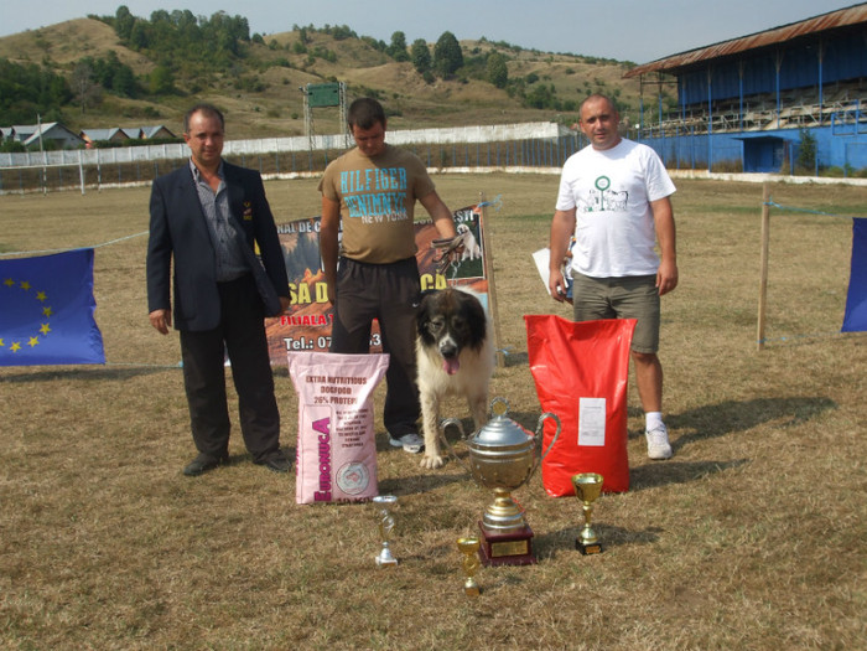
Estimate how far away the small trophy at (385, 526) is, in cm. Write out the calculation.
Endpoints: (384, 495), (385, 565)
Physical span ≈ 30.8 cm
Span in pixels = √((385 - 384)² + (565 - 495)²) = 70 px
Focal length ≈ 800 px
Distance from the camera = focal length × physical span / span in pixels = 800 × 30.8 / 70 = 352.0 cm
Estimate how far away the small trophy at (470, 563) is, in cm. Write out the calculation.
Endpoints: (468, 536), (469, 596)
Physical span ≈ 23.6 cm
Span in pixels = √((469 - 468)² + (596 - 536)²) = 60 px
Distance from the camera = focal length × physical span / span in pixels = 800 × 23.6 / 60 = 314.7 cm
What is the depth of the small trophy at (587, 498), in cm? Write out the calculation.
Endpoints: (587, 472), (587, 555)
Physical span ≈ 36.2 cm
Span in pixels = 555 - 472 = 83 px
Distance from the camera = focal length × physical span / span in pixels = 800 × 36.2 / 83 = 348.9 cm
